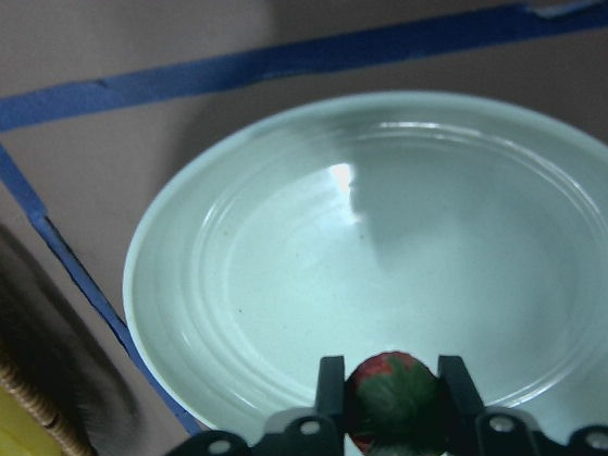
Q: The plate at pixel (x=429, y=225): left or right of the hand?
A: Right
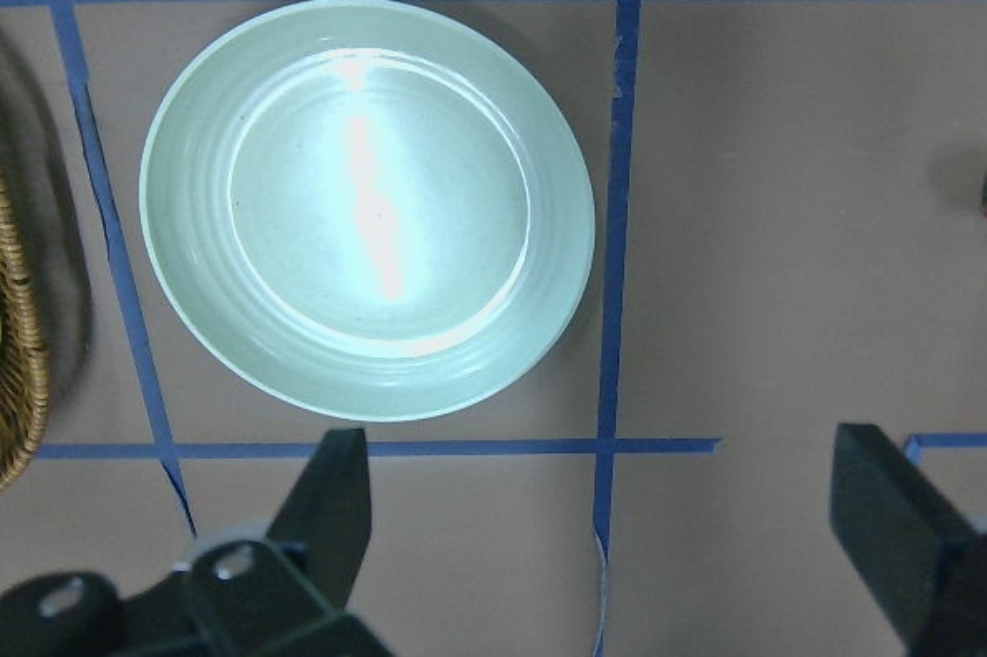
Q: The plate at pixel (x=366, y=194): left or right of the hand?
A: Left
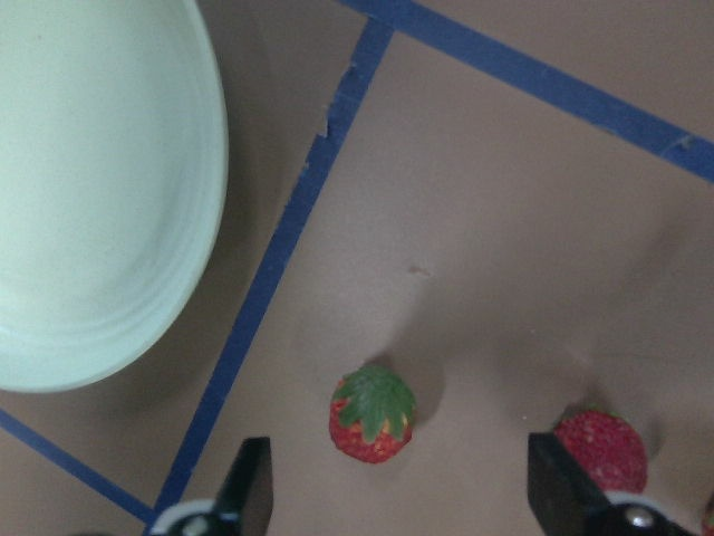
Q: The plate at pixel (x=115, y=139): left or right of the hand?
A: Left
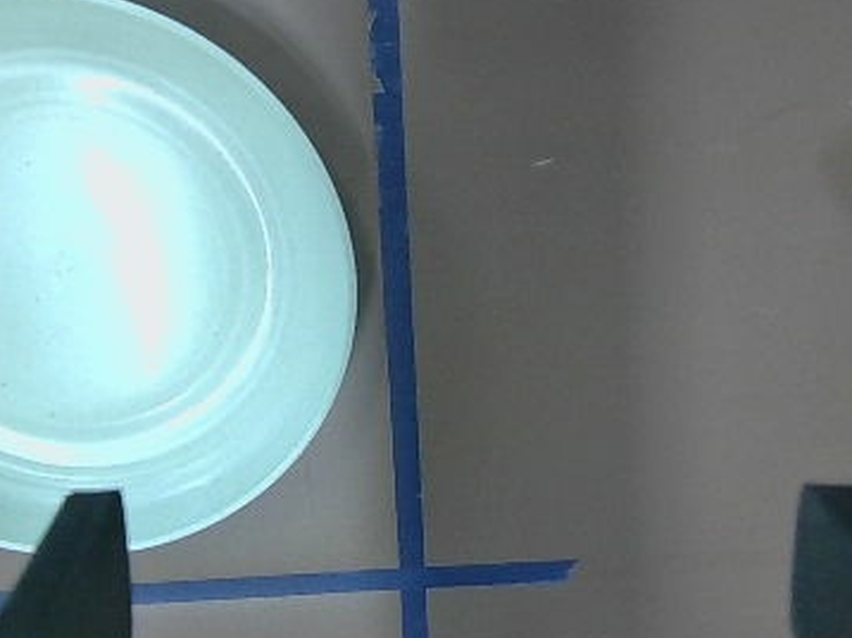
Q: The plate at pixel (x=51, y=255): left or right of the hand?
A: Left
